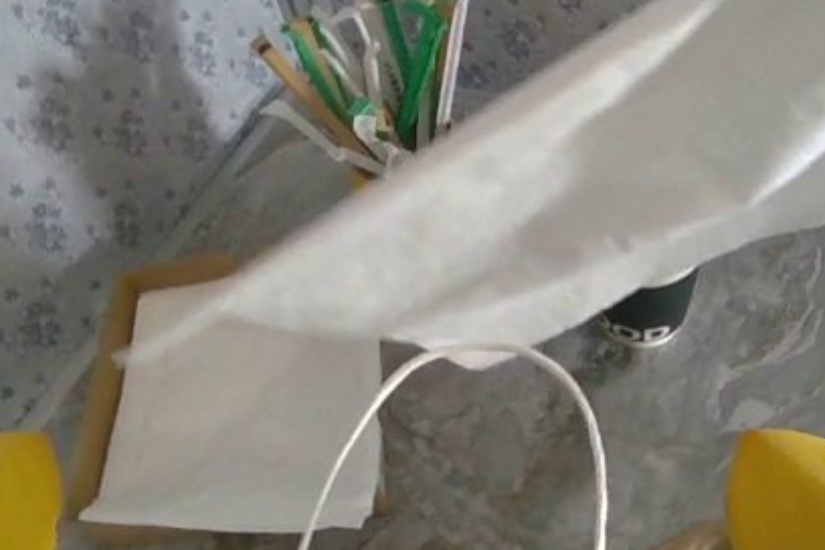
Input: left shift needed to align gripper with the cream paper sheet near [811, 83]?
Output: No
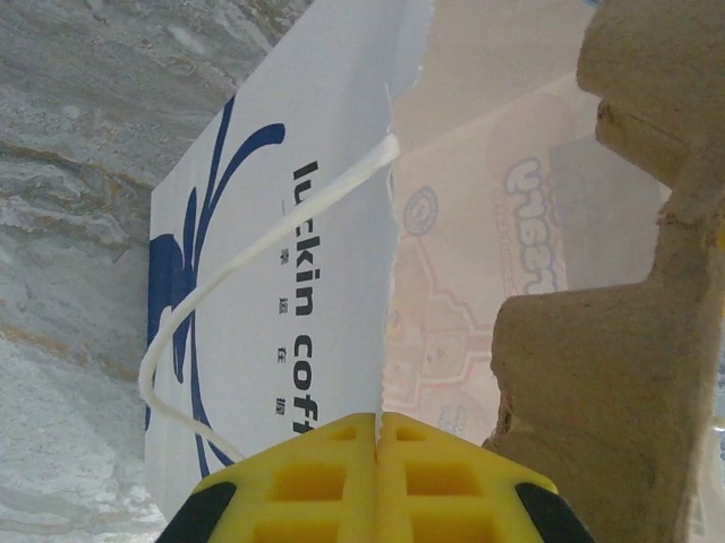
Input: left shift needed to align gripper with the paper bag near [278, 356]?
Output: Yes
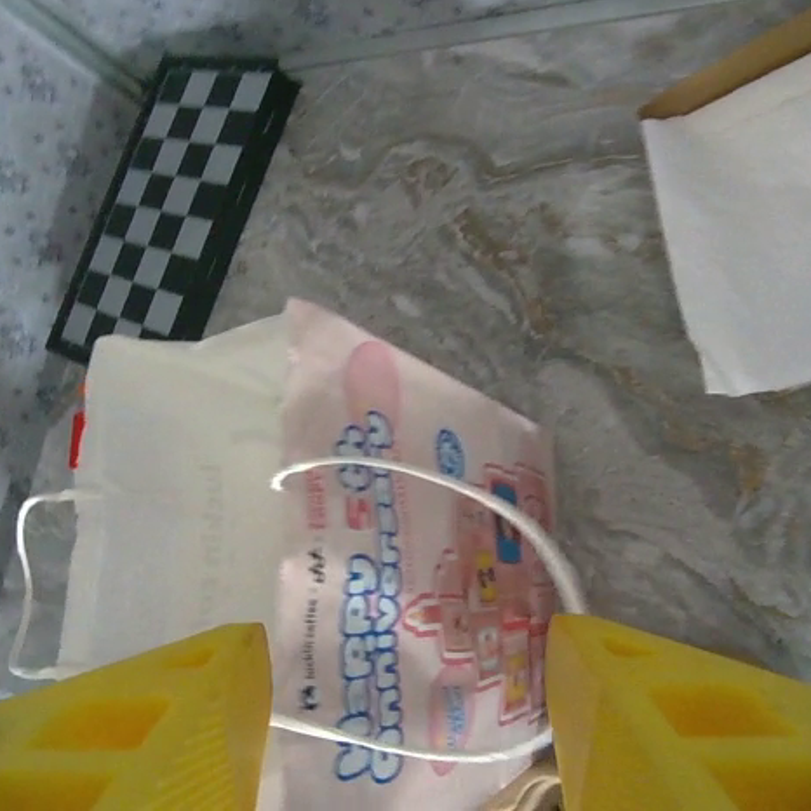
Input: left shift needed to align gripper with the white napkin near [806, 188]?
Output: No
